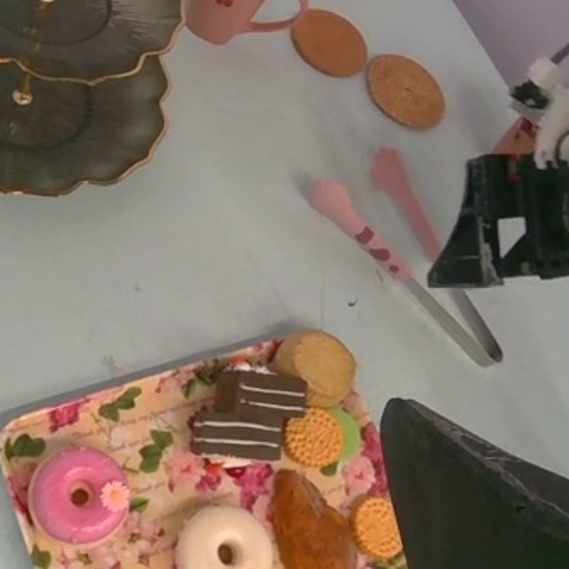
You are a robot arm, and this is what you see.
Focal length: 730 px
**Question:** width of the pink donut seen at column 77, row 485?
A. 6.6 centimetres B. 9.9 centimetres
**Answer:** A. 6.6 centimetres

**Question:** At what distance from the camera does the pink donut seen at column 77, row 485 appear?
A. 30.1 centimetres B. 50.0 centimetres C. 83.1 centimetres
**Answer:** B. 50.0 centimetres

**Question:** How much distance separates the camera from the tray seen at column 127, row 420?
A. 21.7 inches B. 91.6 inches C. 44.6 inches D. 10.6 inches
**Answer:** A. 21.7 inches

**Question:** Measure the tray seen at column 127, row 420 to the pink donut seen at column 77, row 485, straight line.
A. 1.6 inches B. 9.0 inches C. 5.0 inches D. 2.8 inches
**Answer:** D. 2.8 inches

